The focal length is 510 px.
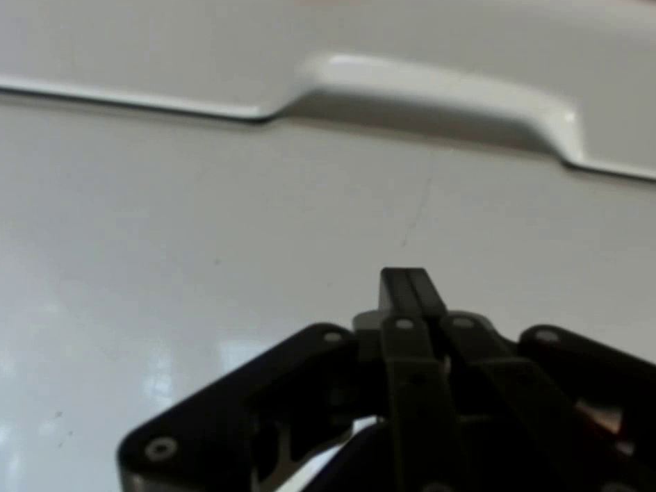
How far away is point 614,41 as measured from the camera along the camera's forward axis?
23.4cm

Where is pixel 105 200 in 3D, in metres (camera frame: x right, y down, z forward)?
(-0.095, -0.019, 0.214)

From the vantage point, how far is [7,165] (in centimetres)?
19.9

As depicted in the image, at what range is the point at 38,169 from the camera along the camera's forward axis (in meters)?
0.202

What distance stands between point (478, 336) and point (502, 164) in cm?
15.1

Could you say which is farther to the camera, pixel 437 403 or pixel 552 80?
pixel 552 80

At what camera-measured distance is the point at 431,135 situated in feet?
0.794

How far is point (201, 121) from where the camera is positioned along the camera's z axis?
0.210 meters

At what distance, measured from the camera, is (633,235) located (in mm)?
294

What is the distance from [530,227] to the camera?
27.4cm

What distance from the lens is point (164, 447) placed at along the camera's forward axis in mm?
84

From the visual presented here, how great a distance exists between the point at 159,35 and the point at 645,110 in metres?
0.229

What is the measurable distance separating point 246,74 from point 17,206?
110 mm

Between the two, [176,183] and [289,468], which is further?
[176,183]

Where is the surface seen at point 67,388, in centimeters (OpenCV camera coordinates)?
(-13.4, 7.3, 25.7)

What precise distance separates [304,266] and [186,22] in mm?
121

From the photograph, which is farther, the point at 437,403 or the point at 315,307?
the point at 315,307

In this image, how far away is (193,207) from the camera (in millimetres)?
225

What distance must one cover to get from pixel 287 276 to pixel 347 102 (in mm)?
89

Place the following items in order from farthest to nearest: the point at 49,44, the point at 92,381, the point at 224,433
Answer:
the point at 92,381, the point at 49,44, the point at 224,433

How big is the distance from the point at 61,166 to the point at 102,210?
24mm

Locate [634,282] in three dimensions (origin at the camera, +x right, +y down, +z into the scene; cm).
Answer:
(18.2, 2.2, 31.2)

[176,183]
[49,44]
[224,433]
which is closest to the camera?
[224,433]
